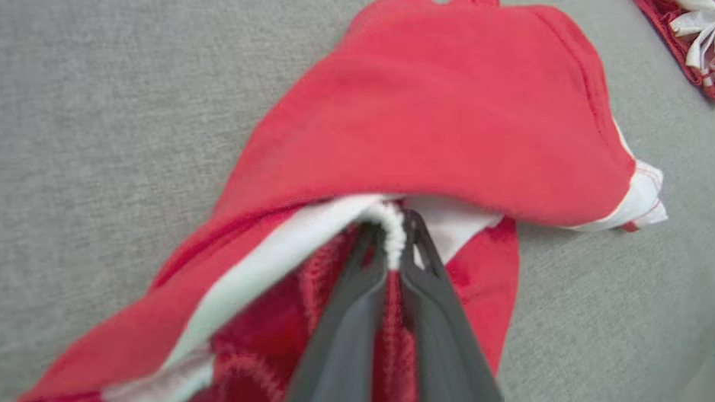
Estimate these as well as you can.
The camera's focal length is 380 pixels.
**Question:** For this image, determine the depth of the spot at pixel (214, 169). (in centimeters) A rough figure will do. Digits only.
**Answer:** 13

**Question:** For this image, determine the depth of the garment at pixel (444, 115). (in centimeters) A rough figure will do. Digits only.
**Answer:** 12

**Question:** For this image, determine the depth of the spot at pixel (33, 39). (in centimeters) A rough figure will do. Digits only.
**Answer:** 13

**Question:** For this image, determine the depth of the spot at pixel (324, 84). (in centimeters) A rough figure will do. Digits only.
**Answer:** 13

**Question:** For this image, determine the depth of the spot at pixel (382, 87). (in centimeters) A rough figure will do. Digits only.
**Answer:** 12

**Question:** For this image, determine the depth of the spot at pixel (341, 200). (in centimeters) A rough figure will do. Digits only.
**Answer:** 9

